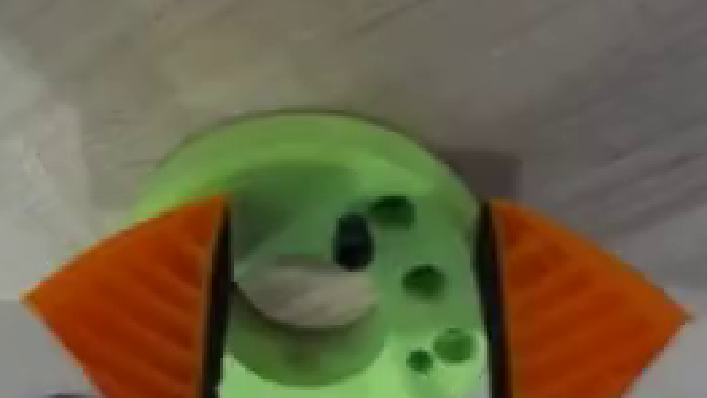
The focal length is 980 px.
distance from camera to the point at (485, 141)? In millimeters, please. It's roughly 215mm from the lens.
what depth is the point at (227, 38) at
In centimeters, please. Roughly 20.2cm from the viewpoint.
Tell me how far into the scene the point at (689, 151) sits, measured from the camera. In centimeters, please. It's about 21.7cm away.
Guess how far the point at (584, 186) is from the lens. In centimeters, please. 22.2cm or so.
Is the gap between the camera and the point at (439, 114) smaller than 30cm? Yep
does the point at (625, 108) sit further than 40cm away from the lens Nope
